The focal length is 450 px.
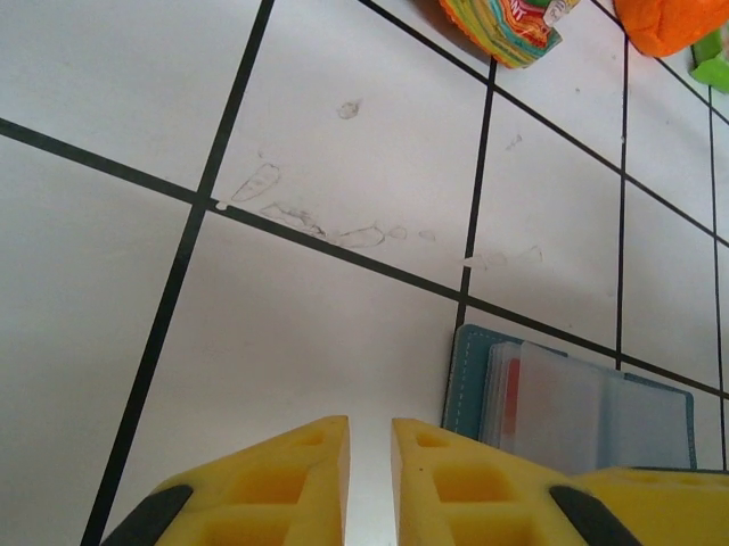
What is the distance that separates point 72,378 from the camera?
10.7cm

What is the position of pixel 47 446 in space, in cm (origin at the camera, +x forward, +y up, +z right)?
(10.2, -3.9, -7.2)

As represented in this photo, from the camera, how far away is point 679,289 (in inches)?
9.96

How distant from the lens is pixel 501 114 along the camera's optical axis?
7.87 inches

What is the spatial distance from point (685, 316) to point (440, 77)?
19.4 cm

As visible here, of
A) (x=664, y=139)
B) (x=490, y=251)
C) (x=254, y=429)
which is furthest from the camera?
(x=664, y=139)

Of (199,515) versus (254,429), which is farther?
(254,429)

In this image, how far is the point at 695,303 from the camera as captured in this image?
10.22 inches

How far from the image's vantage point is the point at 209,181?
0.130m

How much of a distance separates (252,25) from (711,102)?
33.2cm

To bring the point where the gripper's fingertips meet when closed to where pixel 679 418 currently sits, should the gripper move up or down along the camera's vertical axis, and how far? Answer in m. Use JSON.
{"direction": "down", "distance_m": 0.039}

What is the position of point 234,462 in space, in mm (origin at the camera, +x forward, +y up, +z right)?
(71, -30, -20)

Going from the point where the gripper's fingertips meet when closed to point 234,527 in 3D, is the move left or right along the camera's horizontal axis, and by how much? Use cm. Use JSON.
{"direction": "left", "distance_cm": 1.8}

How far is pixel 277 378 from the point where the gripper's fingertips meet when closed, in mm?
46

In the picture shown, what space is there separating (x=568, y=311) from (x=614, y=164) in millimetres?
95

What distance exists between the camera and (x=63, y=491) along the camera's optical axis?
0.102 meters

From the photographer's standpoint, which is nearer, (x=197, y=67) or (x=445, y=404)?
(x=197, y=67)

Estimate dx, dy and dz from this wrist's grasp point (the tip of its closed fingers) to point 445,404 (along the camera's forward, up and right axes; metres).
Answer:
(0.064, -0.011, 0.028)

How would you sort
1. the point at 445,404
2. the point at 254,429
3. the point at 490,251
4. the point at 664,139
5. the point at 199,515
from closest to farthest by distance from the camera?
the point at 199,515 → the point at 254,429 → the point at 445,404 → the point at 490,251 → the point at 664,139

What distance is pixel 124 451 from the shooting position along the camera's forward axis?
110 mm

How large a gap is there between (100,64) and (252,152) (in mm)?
45

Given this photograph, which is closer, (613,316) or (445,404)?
(445,404)

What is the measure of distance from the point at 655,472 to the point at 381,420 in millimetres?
82

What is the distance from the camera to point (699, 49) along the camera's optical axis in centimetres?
30.5

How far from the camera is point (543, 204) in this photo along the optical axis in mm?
205

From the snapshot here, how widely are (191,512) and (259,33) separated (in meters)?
0.142

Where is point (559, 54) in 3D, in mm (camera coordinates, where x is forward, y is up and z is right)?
(230, 115, 102)
